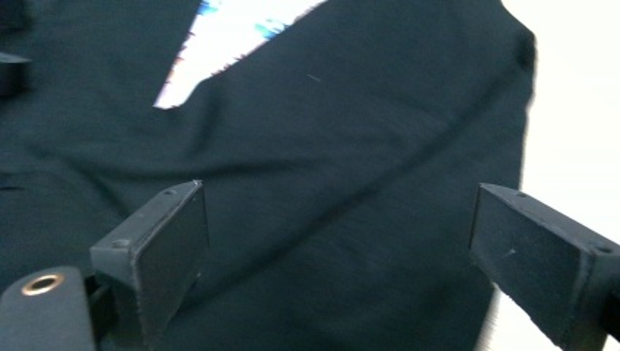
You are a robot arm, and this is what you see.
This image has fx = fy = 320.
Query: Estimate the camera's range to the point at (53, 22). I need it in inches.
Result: It's about 9.2 inches away.
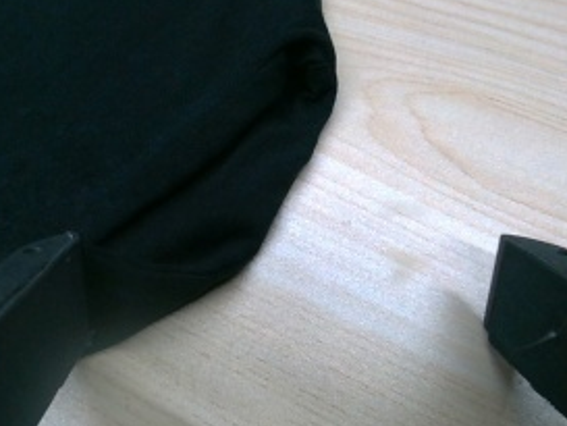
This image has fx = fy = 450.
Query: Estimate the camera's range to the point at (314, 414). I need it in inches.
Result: It's about 3.7 inches away.
